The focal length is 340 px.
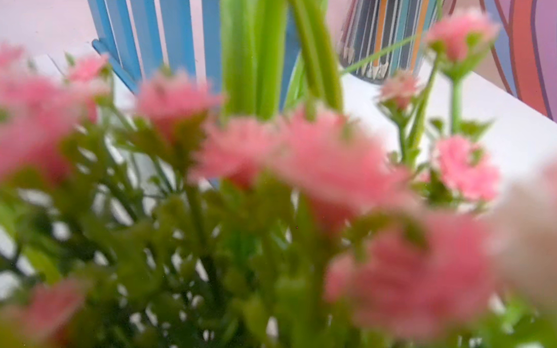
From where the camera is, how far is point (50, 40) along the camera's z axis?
304 millimetres

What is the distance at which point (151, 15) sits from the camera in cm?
19.7

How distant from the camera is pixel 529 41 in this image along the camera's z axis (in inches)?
15.18

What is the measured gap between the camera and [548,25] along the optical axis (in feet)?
1.210

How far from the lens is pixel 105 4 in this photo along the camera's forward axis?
237mm
